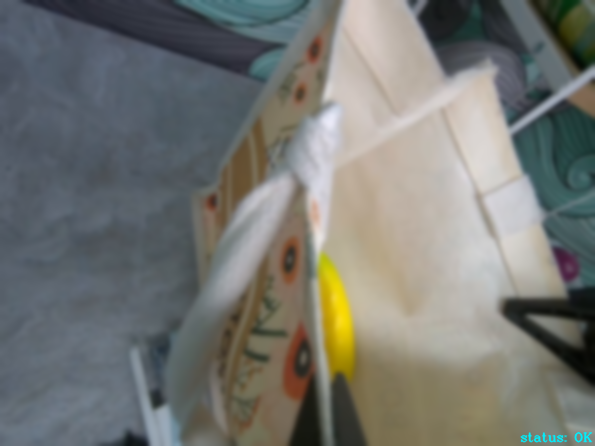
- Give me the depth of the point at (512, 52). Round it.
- Approximately 56 centimeters.
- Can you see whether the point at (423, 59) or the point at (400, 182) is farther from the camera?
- The point at (400, 182).
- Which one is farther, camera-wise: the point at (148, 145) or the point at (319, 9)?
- The point at (148, 145).
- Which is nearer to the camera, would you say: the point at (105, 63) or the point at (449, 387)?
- The point at (449, 387).
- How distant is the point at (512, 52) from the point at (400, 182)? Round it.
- Approximately 60 centimeters.
